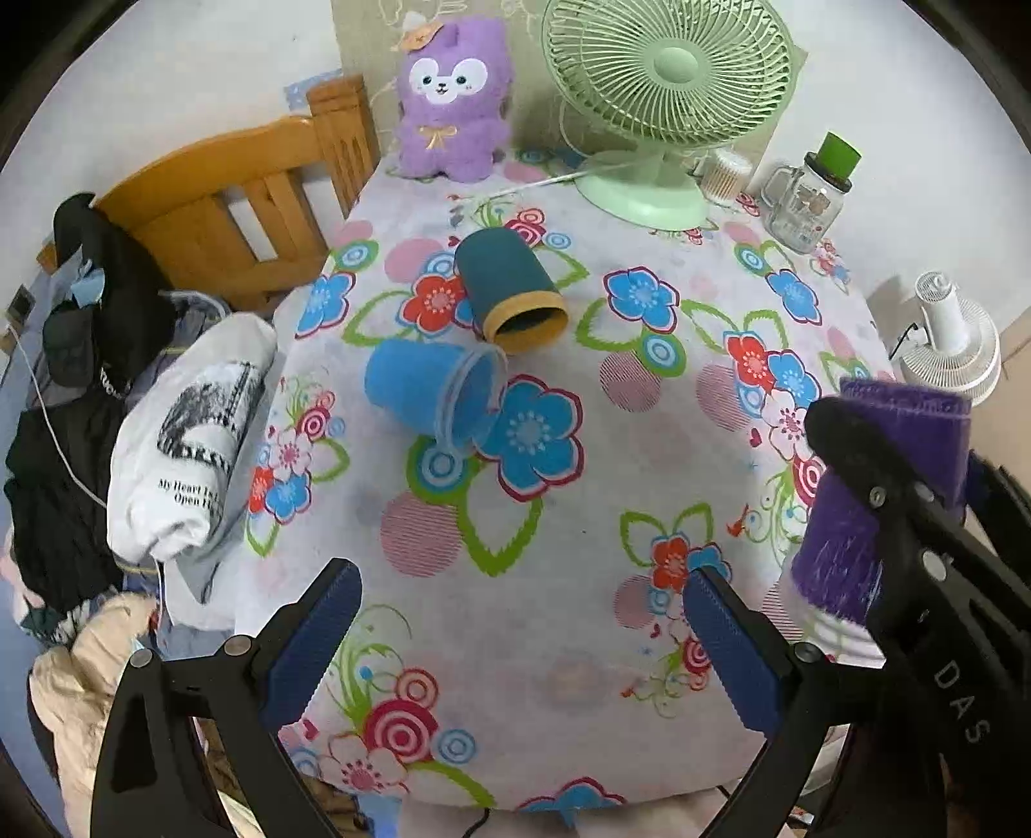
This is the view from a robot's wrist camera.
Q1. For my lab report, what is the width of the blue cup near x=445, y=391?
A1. Approx. 5.9 cm

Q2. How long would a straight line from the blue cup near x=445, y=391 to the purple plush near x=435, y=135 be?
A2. Approx. 35.0 cm

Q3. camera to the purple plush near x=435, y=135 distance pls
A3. Approx. 34.0 cm

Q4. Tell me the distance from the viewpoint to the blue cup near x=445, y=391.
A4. Approx. 22.3 cm

